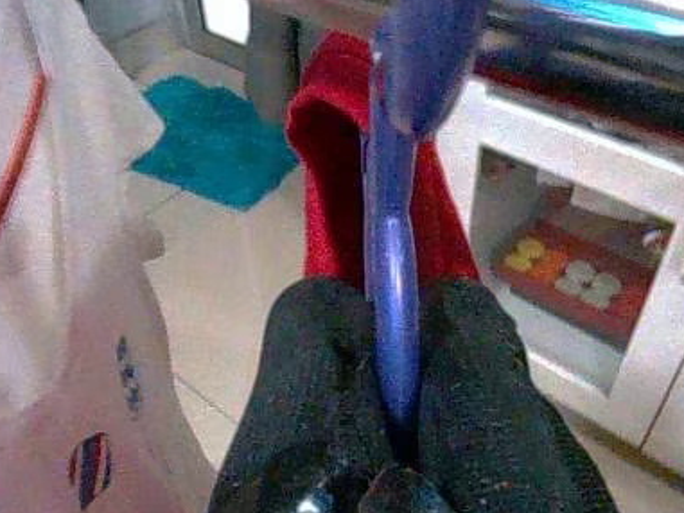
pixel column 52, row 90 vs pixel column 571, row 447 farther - Pixel column 52, row 90
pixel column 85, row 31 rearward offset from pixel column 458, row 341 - 315 millimetres
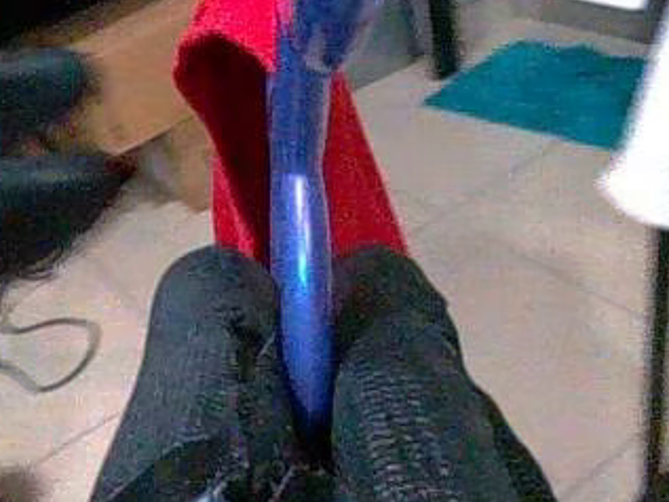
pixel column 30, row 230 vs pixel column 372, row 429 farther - Pixel column 30, row 230
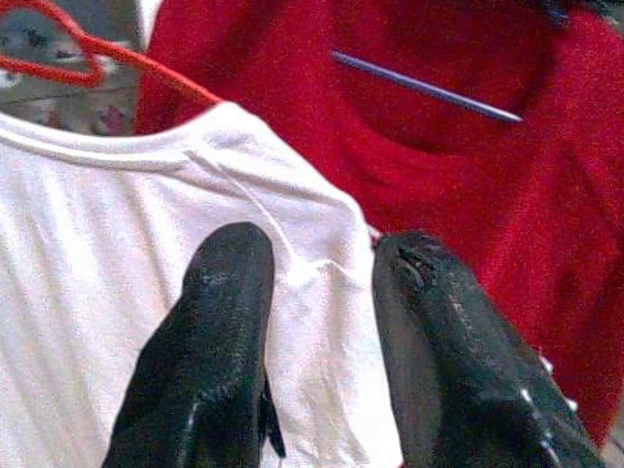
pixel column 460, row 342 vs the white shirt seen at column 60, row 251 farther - The white shirt seen at column 60, row 251
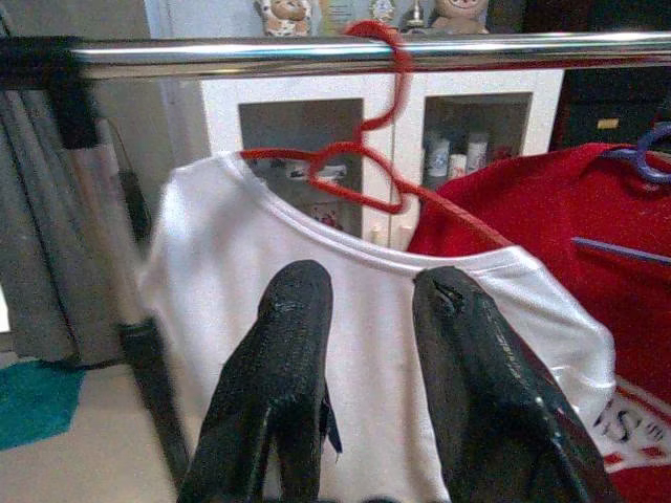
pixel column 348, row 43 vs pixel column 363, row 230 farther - Pixel column 363, row 230
